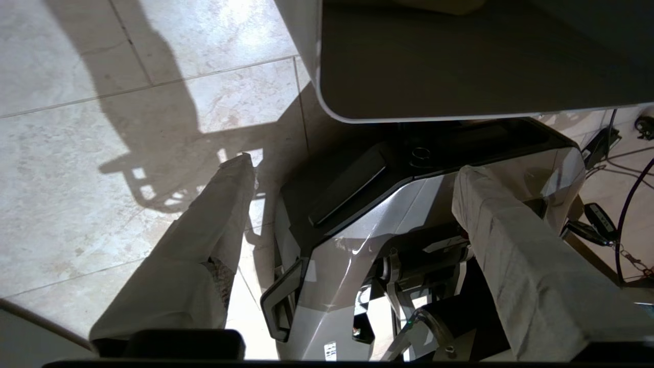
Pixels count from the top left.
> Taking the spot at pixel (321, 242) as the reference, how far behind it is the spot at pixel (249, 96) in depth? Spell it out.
Four inches.
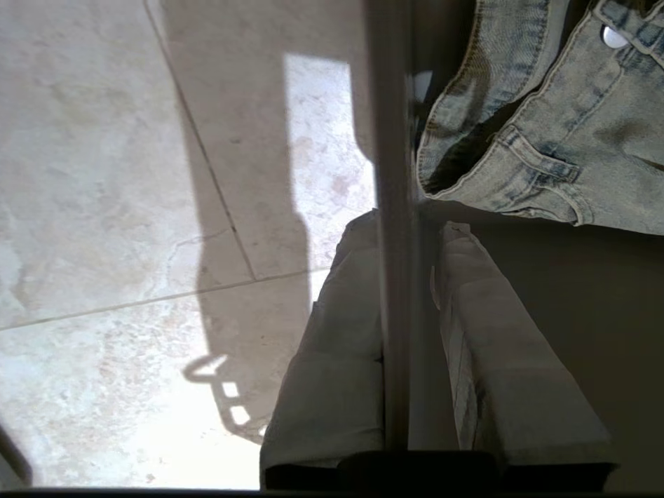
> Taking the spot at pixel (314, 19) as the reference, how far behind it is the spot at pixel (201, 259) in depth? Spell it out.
Four inches.
